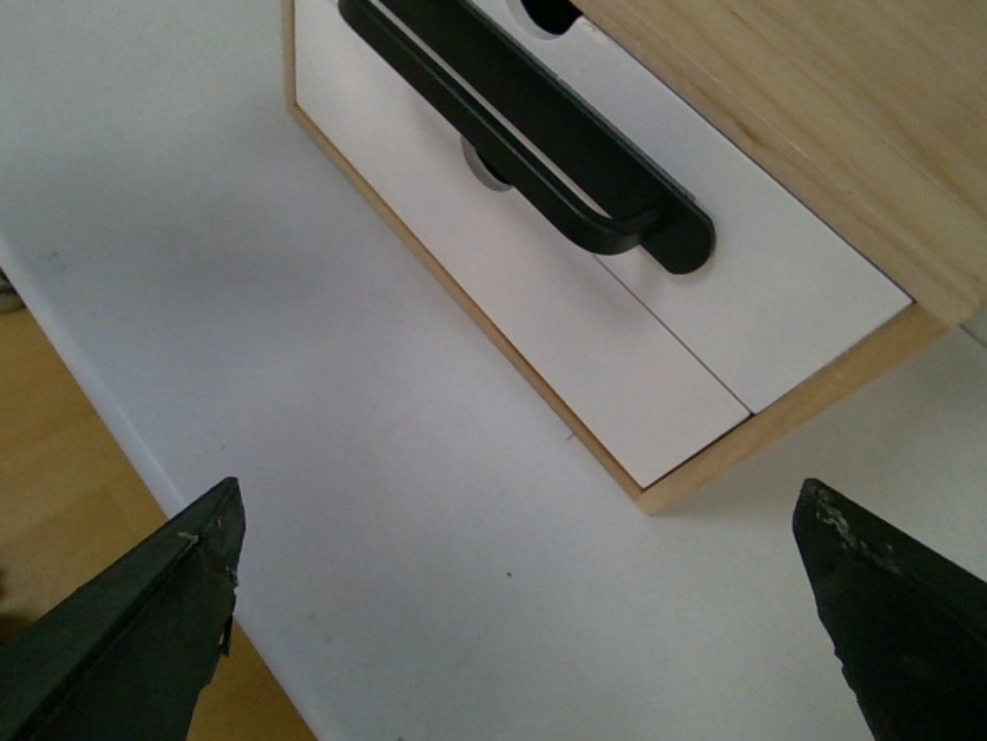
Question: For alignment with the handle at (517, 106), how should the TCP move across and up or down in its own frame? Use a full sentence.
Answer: To line the gripper up with the handle at (517, 106) in its own frame, it should move 1.6 centimeters right and 2.3 centimeters up.

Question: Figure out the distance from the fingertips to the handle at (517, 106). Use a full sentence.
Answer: The separation between the fingertips and the handle at (517, 106) measures 19.1 centimeters.

